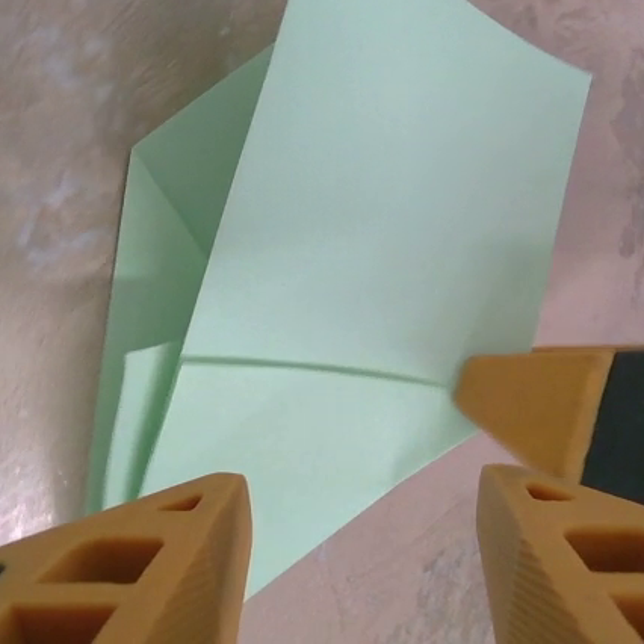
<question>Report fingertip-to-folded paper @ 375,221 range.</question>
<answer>68 millimetres</answer>
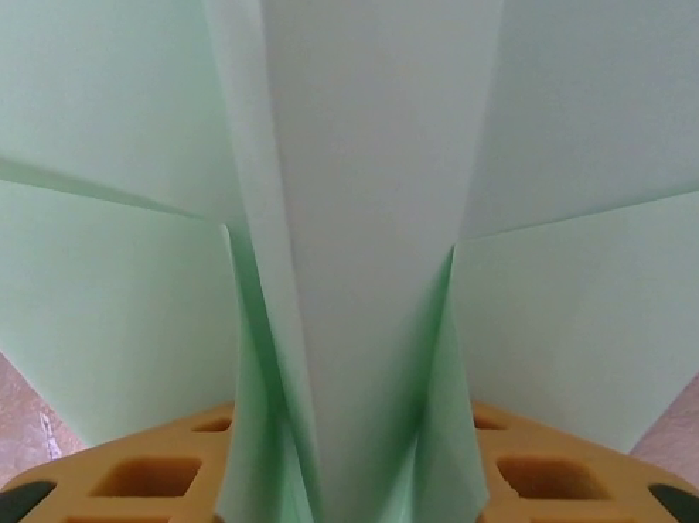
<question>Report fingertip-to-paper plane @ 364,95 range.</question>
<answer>54 millimetres</answer>
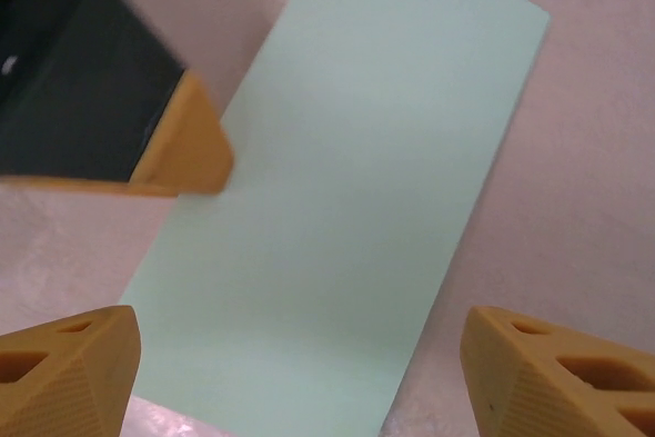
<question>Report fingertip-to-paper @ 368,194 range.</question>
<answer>96 millimetres</answer>
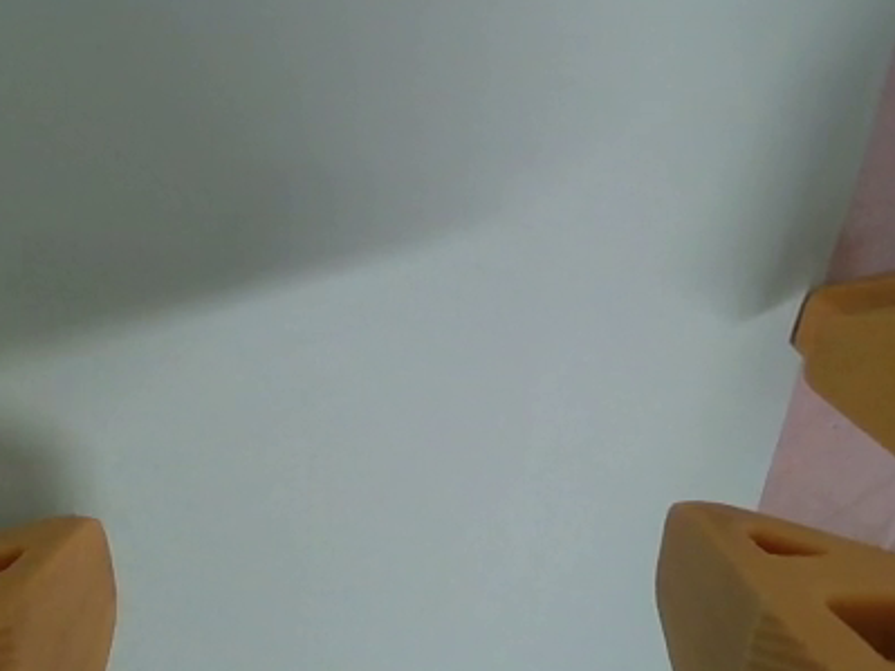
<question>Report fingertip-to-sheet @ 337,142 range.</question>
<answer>46 millimetres</answer>
